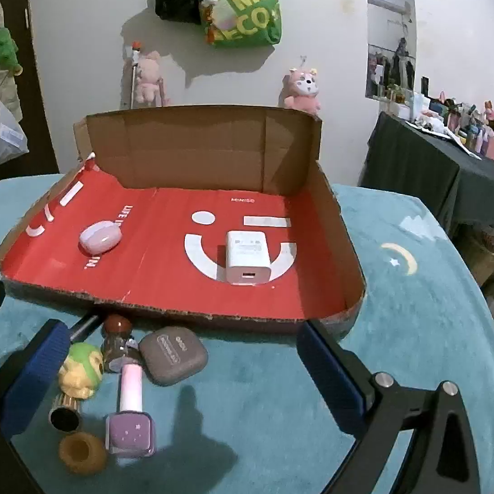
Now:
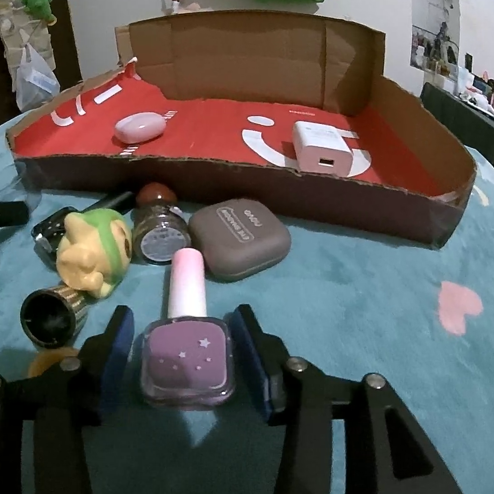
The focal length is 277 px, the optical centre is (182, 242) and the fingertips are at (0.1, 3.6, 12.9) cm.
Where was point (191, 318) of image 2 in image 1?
[132, 412]
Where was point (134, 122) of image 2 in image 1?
[95, 236]
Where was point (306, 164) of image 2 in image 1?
[232, 277]
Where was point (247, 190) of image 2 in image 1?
[179, 319]
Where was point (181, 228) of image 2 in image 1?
[134, 354]
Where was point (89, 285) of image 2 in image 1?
[82, 395]
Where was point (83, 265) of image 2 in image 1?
[77, 387]
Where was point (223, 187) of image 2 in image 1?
[162, 317]
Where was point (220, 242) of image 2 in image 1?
[158, 363]
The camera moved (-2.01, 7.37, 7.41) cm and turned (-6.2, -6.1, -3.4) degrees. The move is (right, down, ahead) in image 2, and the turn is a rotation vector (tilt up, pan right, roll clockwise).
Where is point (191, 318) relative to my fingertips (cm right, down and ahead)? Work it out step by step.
Match in image 1: (132, 412)
Lens distortion: too large to triangulate
Depth ≈ 10.7 cm
Right of the camera = (x - centre x) × depth / focal length = (191 - 182) × 10.7 / 277 = 0.3 cm
Down from the camera = (y - centre y) × depth / focal length = (318 - 242) × 10.7 / 277 = 2.9 cm
From the fingertips = (right, down, depth) - fingertips = (0.3, 2.9, 10.7) - (0.1, 3.6, 12.9) = (0.2, -0.7, -2.2) cm
Between the fingers? maybe
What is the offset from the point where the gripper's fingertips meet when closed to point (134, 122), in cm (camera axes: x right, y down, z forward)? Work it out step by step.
Match in image 1: (95, 236)
Lens distortion: too large to triangulate
Depth ≈ 25.9 cm
Right of the camera ≈ -4.9 cm
Down from the camera ≈ -12.1 cm
From the fingertips = (right, down, depth) - fingertips = (-4.9, -12.1, 25.9) - (0.1, 3.6, 12.9) = (-5.0, -15.7, 13.0) cm
Between the fingers? no
